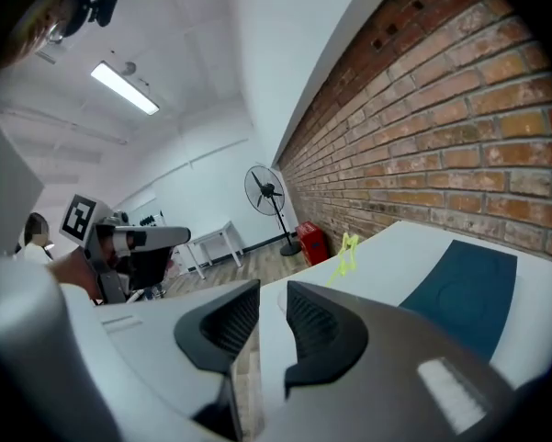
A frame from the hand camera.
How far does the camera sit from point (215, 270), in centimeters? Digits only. 244.2
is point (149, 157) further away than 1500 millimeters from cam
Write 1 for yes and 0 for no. 1
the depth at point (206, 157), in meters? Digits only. 2.347
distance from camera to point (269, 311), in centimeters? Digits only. 32.4
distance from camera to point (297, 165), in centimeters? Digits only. 144.9
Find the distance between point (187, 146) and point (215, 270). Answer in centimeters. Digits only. 248.8
